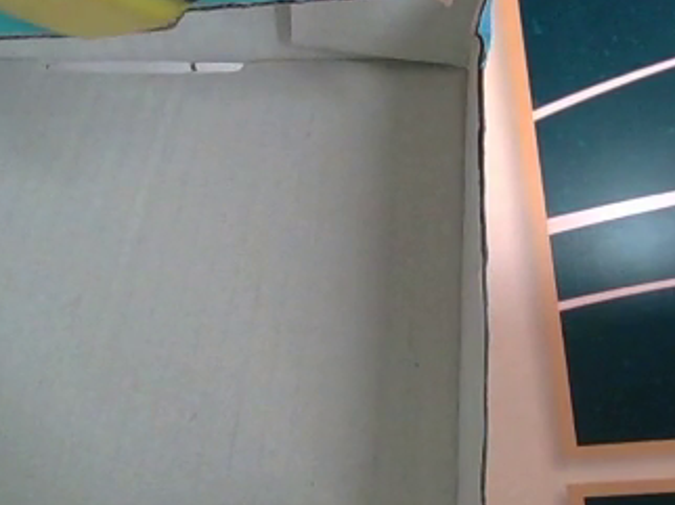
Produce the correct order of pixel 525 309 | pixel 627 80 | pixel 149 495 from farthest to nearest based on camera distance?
pixel 525 309 > pixel 627 80 > pixel 149 495

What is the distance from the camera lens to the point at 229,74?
0.16 metres

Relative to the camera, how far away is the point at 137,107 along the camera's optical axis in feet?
0.54

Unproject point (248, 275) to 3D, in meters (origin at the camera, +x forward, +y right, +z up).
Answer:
(0.144, -0.015, -0.004)

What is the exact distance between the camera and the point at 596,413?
1.806ft

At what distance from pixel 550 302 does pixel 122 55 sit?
1.362 feet

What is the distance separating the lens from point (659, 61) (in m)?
0.47

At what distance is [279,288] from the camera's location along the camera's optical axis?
142 mm

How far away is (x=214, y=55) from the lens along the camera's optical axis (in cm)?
15.9

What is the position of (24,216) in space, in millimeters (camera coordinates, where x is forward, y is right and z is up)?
(158, -56, 6)

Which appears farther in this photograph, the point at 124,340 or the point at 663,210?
the point at 663,210

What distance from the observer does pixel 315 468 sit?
4.97 inches

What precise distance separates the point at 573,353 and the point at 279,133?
431 mm

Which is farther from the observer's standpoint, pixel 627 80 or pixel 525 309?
pixel 525 309

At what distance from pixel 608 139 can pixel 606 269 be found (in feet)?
0.28

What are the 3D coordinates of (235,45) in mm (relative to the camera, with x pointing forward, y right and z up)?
(155, -18, 37)

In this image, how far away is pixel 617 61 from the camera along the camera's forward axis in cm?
47.4

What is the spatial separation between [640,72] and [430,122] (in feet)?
1.22

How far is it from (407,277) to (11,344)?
69mm

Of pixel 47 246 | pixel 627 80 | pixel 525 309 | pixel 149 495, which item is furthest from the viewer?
pixel 525 309

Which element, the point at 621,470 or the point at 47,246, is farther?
the point at 621,470

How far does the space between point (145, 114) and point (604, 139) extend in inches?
15.16

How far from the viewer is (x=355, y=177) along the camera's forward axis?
148mm
